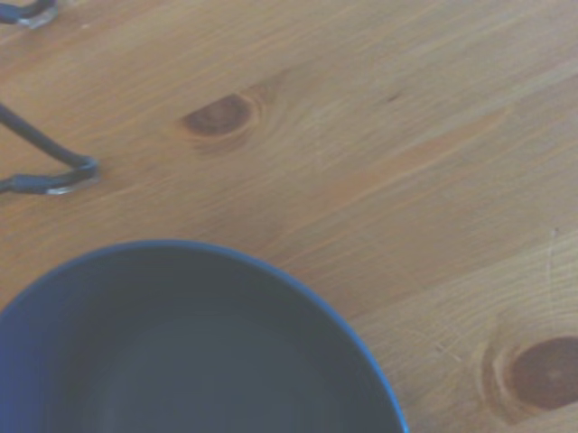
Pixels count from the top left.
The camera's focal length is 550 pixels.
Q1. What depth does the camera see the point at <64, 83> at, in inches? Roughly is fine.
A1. Roughly 9 in.

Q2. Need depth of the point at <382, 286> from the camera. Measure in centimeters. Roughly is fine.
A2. Close to 19 cm.

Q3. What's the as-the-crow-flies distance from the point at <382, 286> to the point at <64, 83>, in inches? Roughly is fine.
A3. It comes to 6 in.

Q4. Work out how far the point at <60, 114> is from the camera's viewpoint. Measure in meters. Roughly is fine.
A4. Close to 0.22 m.

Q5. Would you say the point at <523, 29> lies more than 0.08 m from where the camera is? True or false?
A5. true

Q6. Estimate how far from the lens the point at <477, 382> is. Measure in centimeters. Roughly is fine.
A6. It's about 18 cm away.

